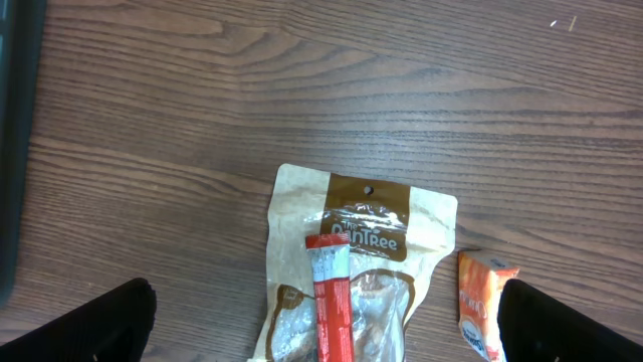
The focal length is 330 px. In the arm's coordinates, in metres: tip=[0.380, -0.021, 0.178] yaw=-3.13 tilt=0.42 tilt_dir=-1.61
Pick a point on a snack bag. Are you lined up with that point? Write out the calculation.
Snack bag: pixel (396, 217)
Spot straight below the gripper: (316, 217)
Error right in the image ≈ 0.065 m
Error up in the image ≈ 0.000 m
Image right, in the arm's axes = (cos(yaw), sin(yaw)) = (cos(-3.13), sin(-3.13)) = (-1.000, -0.012)
Image up, in the arm's axes = (-sin(yaw), cos(yaw)) = (0.012, -1.000)
Move = error right × image right + error up × image up = 0.065 × (-1.000, -0.012) + 0.000 × (0.012, -1.000) = (-0.065, -0.001) m
Target = tip + move = (0.380, -0.021) + (-0.065, -0.001) = (0.315, -0.022) m
Distance to move = √((-0.065)² + (-0.001)²) = 0.065 m
Lined up (within 0.02 m)? 0.065 ≥ 0.02, so no
